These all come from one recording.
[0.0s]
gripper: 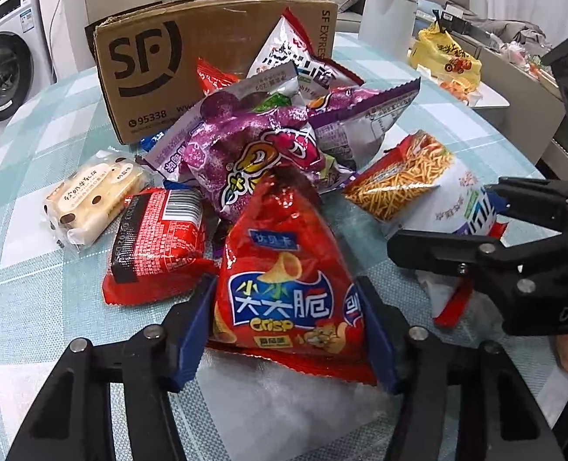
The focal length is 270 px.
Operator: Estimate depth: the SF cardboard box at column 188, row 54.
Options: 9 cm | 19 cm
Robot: 19 cm
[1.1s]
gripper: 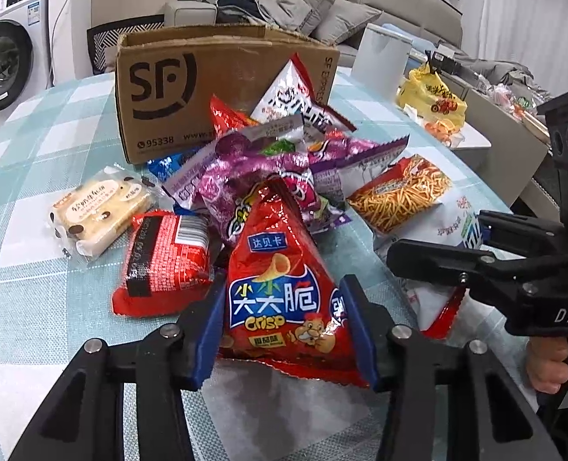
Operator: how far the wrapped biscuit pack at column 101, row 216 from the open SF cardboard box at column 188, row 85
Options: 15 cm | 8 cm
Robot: 15 cm
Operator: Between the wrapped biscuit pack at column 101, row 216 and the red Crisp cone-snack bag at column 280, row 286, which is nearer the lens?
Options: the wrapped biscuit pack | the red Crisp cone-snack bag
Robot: the red Crisp cone-snack bag
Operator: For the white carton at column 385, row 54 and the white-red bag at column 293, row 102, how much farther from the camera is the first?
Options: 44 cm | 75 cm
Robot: 44 cm
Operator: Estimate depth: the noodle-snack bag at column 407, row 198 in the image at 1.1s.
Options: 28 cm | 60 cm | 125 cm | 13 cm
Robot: 13 cm
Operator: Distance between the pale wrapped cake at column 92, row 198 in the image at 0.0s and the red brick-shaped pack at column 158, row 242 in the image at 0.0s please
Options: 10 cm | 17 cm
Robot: 10 cm
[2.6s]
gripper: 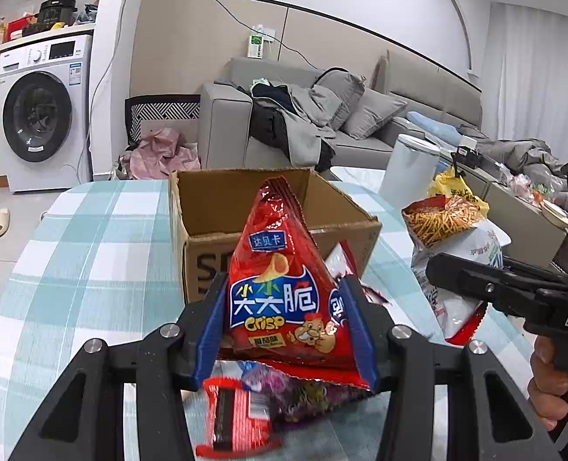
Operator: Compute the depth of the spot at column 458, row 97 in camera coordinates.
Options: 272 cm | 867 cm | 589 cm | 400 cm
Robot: 272 cm
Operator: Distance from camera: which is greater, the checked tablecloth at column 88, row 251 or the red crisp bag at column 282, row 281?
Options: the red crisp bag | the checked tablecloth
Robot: the checked tablecloth
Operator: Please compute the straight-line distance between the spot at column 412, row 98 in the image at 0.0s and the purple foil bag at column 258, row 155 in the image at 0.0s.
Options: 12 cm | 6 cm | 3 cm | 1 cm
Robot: 12 cm
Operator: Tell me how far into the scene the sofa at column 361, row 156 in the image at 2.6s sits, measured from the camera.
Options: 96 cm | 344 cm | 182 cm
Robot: 182 cm
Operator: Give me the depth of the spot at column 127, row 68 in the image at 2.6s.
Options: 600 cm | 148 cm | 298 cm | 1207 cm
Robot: 148 cm
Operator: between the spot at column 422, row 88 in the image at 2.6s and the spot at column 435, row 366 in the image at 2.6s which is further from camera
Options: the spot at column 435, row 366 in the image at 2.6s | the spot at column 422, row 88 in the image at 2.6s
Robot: the spot at column 422, row 88 in the image at 2.6s
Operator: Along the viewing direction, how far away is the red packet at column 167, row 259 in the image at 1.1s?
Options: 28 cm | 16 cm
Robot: 16 cm
